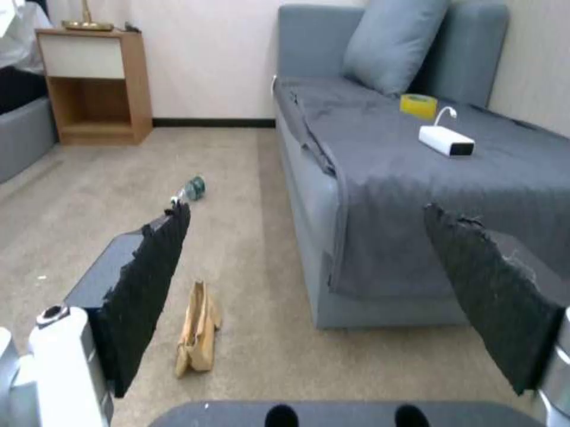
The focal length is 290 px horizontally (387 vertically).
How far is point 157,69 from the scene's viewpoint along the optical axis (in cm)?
182.1

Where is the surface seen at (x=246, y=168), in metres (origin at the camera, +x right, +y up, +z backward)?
(-0.197, 0.176, -1.453)

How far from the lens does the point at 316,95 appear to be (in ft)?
3.720

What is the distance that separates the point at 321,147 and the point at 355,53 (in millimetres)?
1004

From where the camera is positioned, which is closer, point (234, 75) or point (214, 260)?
point (214, 260)

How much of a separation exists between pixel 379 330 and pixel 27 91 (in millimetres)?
1795

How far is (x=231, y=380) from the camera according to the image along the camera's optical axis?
1.964 feet

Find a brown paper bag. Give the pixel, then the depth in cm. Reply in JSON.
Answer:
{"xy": [196, 332], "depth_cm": 61.7}

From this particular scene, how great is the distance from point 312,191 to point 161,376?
427mm

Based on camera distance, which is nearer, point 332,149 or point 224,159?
point 332,149

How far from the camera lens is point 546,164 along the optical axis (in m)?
0.655

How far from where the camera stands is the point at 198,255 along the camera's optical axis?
2.970 ft

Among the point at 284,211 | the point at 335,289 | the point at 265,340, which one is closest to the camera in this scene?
the point at 335,289

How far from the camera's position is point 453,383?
0.614m

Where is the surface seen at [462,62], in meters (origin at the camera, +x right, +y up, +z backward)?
(0.670, 0.438, -1.097)

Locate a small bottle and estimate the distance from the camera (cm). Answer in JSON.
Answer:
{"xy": [190, 189], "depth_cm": 114.4}

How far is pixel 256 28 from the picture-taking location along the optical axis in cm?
180.2

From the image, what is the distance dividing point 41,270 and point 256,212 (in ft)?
2.199

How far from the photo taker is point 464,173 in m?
0.588
